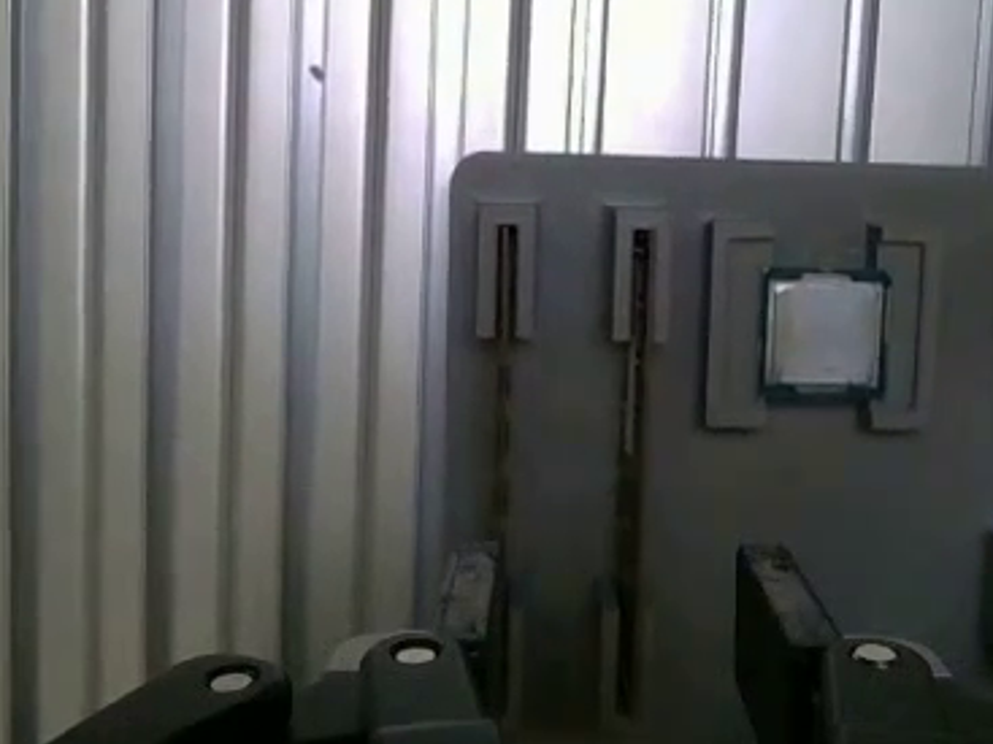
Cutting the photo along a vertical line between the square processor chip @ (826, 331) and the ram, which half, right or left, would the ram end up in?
left
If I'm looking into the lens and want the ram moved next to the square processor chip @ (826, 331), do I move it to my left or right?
left
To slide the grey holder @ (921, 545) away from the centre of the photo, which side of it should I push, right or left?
left
